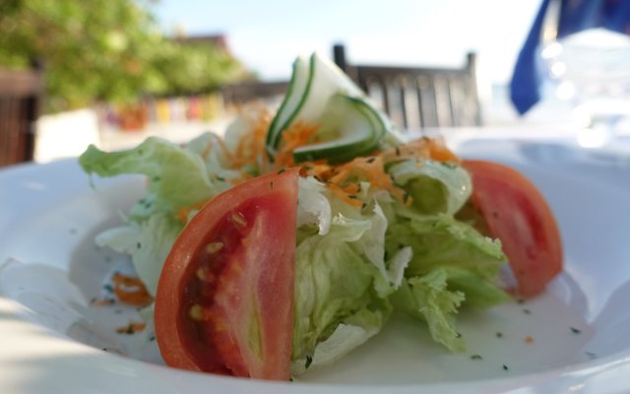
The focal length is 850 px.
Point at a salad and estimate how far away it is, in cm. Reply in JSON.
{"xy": [316, 231], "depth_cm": 27.3}
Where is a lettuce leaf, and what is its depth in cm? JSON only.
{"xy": [165, 170], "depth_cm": 30.3}
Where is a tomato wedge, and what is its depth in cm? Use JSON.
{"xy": [232, 283], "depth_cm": 24.2}
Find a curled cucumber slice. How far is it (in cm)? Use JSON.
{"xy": [308, 95], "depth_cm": 31.6}
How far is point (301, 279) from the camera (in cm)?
26.5
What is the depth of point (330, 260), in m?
0.27
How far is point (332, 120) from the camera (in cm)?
32.4
